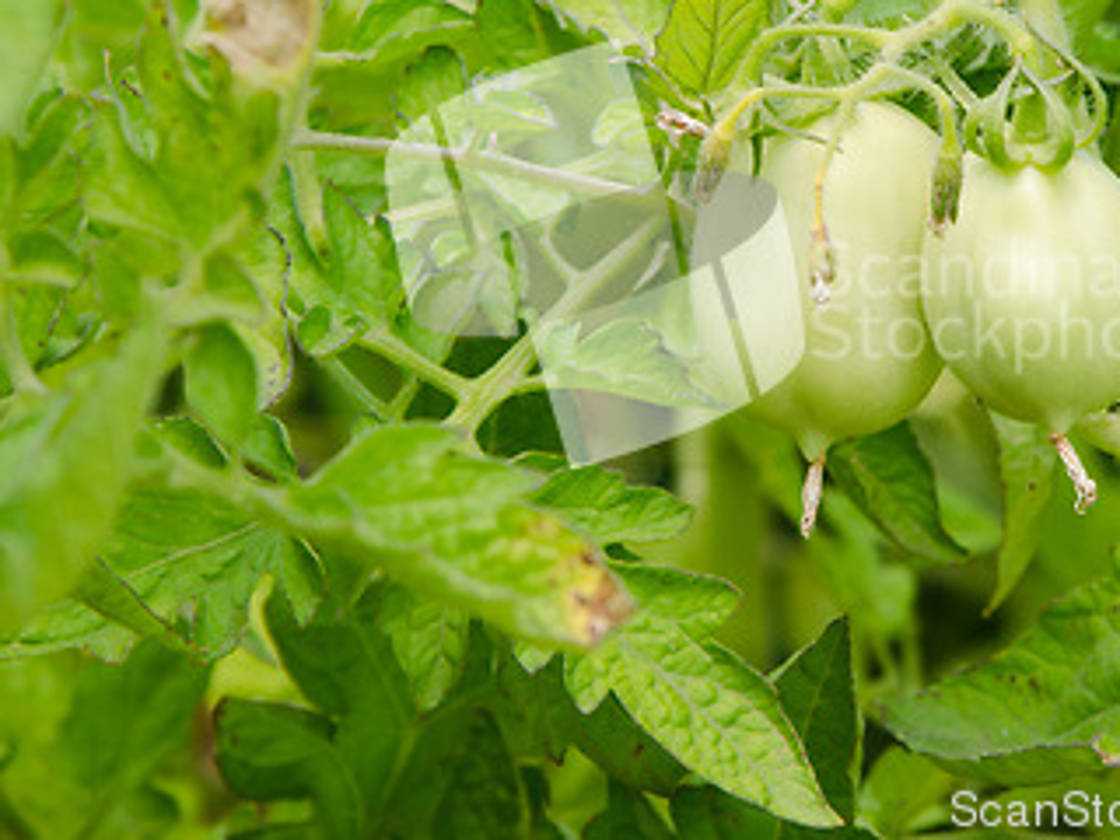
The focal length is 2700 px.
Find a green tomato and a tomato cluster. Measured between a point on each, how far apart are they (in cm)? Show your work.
Green tomato: pixel (859, 288), depth ≈ 45.5 cm
Tomato cluster: pixel (953, 285), depth ≈ 44.6 cm
Difference across the image ≈ 1.5 cm
Depth difference = 45.5 − 44.6 = 0.9 cm
Straight-line distance = √(difference across the image² + depth difference²) = √(1.5² + 0.9²) = 1.7 cm
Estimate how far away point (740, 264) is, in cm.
45.8
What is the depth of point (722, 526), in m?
0.660
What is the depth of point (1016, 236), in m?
0.442
